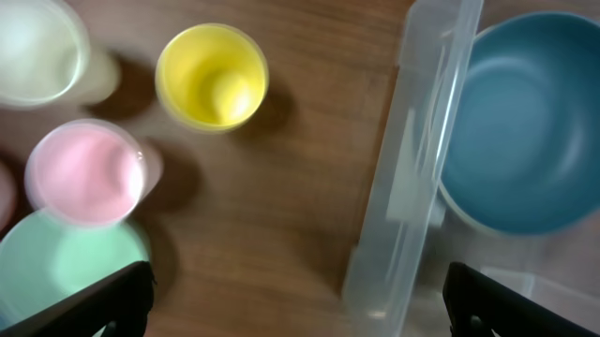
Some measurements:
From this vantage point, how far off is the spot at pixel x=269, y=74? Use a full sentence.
The depth of the spot at pixel x=269, y=74 is 30.9 cm.
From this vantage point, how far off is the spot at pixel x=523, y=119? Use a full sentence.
The depth of the spot at pixel x=523, y=119 is 32.6 cm.
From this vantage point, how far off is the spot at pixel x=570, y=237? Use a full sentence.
The depth of the spot at pixel x=570, y=237 is 37.9 cm.
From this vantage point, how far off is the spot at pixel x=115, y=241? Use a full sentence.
The depth of the spot at pixel x=115, y=241 is 30.0 cm.
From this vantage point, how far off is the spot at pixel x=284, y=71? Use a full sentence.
The depth of the spot at pixel x=284, y=71 is 31.1 cm.
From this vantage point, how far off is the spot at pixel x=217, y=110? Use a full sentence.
The depth of the spot at pixel x=217, y=110 is 30.5 cm.
